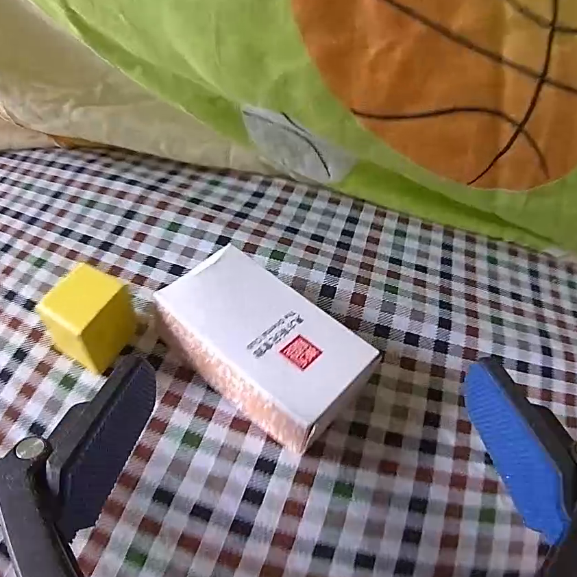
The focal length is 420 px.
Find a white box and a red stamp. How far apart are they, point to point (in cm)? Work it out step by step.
White box: pixel (260, 342), depth ≈ 14.0 cm
Red stamp: pixel (297, 351), depth ≈ 14.0 cm
Difference in the image plane ≈ 1.3 cm
Depth difference = 14.0 - 14.0 = 0.0 cm
Straight-line distance = √(difference in the image plane² + depth difference²) = √(1.3² + 0.0²) = 1.3 cm
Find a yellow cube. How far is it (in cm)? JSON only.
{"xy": [88, 317], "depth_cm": 13.2}
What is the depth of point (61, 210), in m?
0.211
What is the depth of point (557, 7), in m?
0.124
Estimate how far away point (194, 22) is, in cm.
15.9
